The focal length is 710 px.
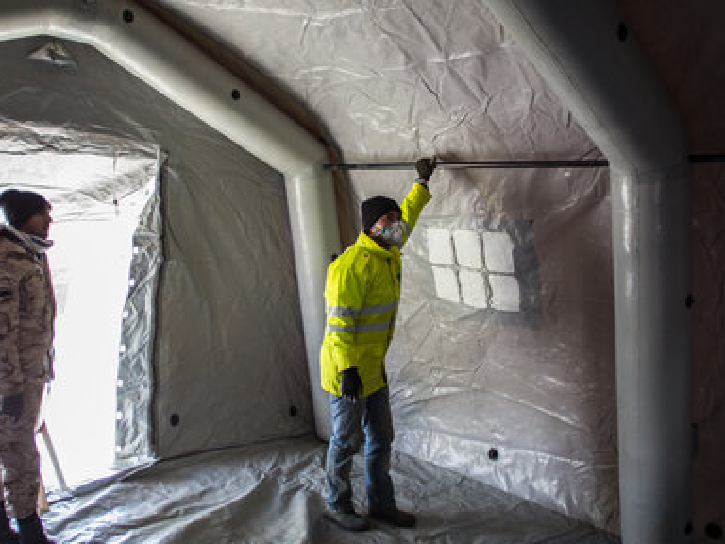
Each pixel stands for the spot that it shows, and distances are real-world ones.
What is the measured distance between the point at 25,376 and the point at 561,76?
1.99 metres

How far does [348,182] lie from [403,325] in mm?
762

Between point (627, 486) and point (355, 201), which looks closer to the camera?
point (627, 486)

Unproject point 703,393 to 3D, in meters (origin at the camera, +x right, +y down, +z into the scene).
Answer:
(1.13, 0.40, 2.44)

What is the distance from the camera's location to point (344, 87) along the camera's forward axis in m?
3.05

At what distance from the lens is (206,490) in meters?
3.19

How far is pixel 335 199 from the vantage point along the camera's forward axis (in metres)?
3.61

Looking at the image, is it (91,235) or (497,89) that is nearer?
(497,89)

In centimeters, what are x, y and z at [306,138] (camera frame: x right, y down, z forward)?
(-27, -64, 341)

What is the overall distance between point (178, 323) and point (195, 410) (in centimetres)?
45

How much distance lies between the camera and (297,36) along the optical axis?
2856 millimetres

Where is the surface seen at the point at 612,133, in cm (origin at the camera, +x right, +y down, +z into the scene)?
(73, -41, 213)

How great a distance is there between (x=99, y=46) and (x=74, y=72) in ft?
0.70

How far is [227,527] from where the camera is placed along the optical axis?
2854 millimetres

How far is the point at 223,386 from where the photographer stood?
11.9ft

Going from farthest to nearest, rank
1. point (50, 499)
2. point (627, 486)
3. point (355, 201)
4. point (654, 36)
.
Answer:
point (355, 201) → point (50, 499) → point (627, 486) → point (654, 36)

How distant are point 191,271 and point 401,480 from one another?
1.43 meters

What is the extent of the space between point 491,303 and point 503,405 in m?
0.45

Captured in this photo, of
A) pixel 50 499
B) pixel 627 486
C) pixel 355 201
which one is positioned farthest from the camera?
pixel 355 201

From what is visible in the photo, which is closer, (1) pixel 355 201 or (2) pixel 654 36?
(2) pixel 654 36

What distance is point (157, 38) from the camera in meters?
2.96

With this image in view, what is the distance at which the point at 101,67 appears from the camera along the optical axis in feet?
10.2

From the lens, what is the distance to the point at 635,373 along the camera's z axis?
2.38 meters
